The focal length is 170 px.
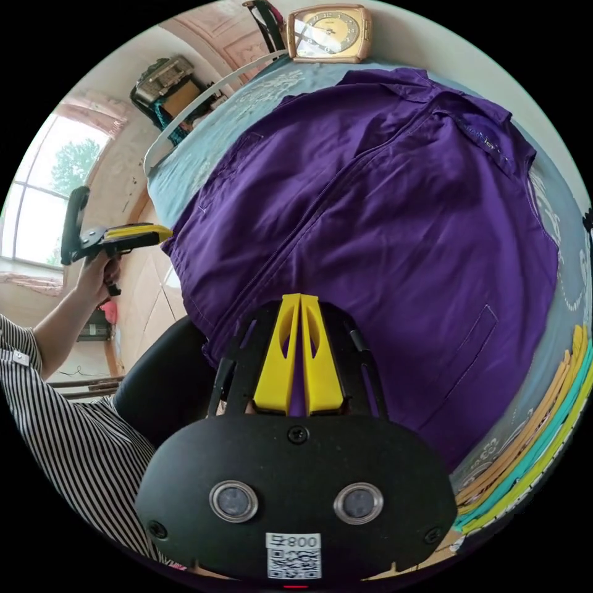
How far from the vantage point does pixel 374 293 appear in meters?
0.169

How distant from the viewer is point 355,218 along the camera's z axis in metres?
0.177

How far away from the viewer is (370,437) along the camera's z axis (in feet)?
0.140

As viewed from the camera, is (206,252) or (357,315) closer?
(357,315)

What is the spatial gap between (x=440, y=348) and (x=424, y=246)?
11.0 cm

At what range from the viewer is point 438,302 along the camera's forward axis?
0.488 feet

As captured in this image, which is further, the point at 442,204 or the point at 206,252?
the point at 206,252

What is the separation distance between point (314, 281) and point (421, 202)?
16.1cm

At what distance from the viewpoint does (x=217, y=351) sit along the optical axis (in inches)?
8.49

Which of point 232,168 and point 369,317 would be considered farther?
point 232,168

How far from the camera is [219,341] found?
218mm

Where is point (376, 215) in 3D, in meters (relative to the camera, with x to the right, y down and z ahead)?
(0.086, -0.096, 0.170)

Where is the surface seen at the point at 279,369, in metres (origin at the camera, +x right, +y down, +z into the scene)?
(-0.009, 0.029, 0.071)

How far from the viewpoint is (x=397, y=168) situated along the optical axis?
0.510ft

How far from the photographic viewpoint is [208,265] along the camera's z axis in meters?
0.241

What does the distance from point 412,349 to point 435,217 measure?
151mm

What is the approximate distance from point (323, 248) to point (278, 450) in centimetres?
18.2

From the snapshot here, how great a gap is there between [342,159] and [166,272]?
1848mm

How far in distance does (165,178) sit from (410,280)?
82.0 cm

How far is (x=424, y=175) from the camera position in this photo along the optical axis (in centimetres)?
14.6

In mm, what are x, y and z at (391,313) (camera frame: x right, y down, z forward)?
(94, 12, 163)
